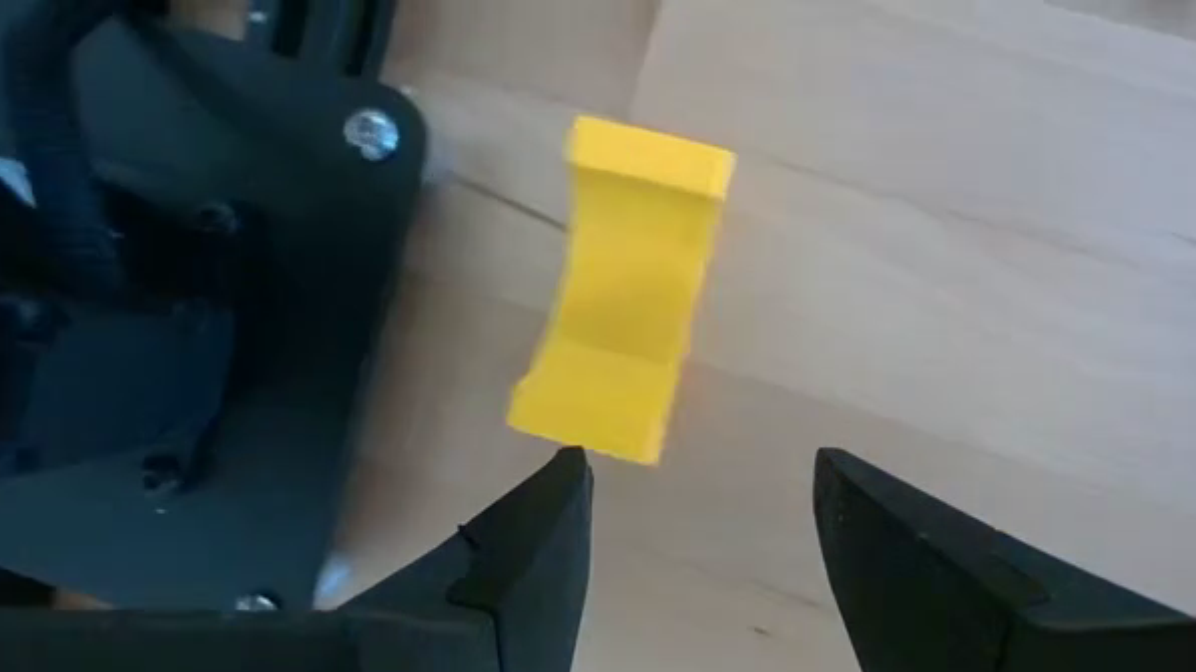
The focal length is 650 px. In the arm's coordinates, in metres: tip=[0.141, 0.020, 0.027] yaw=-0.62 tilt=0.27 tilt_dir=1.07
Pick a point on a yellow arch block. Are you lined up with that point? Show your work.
Yellow arch block: at (592, 400)
Spot straight below the gripper: (682, 435)
Error right in the image ≈ -0.019 m
Error up in the image ≈ 0.010 m
Image right, in the arm's axes = (cos(yaw), sin(yaw)) = (cos(-0.62), sin(-0.62)) = (0.814, -0.581)
Image up, in the arm's axes = (-sin(yaw), cos(yaw)) = (0.581, 0.814)
Move = error right · image right + error up · image up = -0.019 · (0.814, -0.581) + 0.010 · (0.581, 0.814) = (-0.010, 0.019) m
Goal = tip + move = (0.141, 0.020) + (-0.010, 0.019) = (0.131, 0.039) m
Length of the move = √((-0.010)² + 0.019²) = 0.021 m
Lined up (within 0.02 m)? 0.021 ≥ 0.02, so no
